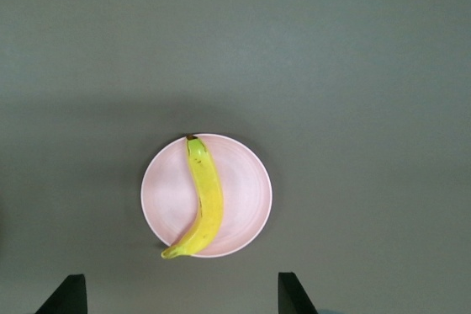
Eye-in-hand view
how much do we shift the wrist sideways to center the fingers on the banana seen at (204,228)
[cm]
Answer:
right by 1.5
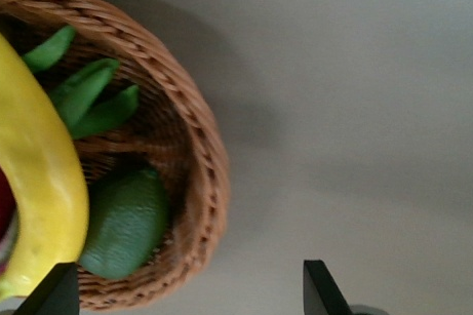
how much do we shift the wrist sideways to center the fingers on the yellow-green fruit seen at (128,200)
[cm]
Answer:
left by 4.6
